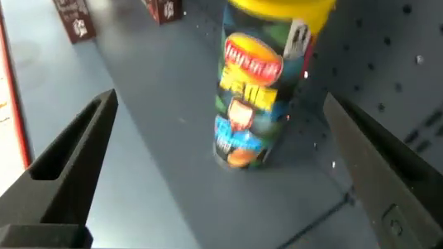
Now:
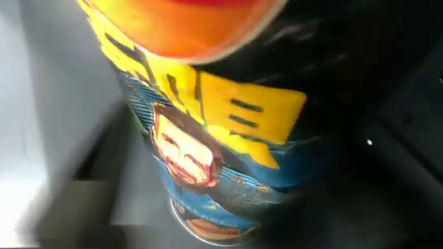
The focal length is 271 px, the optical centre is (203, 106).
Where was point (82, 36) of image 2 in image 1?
[139, 70]
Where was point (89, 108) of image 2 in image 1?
[154, 114]
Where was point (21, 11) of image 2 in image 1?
[93, 53]
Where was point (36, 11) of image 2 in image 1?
[104, 53]
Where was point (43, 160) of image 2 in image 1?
[134, 142]
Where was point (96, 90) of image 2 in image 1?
[156, 103]
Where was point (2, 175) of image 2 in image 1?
[111, 151]
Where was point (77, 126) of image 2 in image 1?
[149, 123]
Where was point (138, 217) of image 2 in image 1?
[196, 167]
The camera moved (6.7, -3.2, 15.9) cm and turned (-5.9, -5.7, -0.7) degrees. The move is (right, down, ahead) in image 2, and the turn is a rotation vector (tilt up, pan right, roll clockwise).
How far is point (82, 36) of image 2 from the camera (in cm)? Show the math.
Same point in image 1: (139, 70)
Lens distortion: small
Corrected for the turn = (139, 70) rotated by (5.9, 5.7, 0.7) degrees = (167, 41)
Disparity in x = 167 - 82 = 85 px
Pixels from centre = 167 - 203 = -36 px
Depth = (focal length * move right - pixels from centre * move ahead) / disparity = (271 * 6.7 - (-36) * 15.9) / 85 = (1815.7 - (-572.4)) / 85 = 2388.1 / 85 = 28.1 cm
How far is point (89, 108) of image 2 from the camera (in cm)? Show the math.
Same point in image 1: (154, 114)
Lens distortion: small
Corrected for the turn = (154, 114) rotated by (5.9, 5.7, 0.7) degrees = (181, 86)
Disparity in x = 181 - 89 = 92 px
Pixels from centre = 181 - 203 = -22 px
Depth = (focal length * move right - pixels from centre * move ahead) / disparity = (271 * 6.7 - (-22) * 15.9) / 92 = (1815.7 - (-349.8)) / 92 = 2165.5 / 92 = 23.5 cm
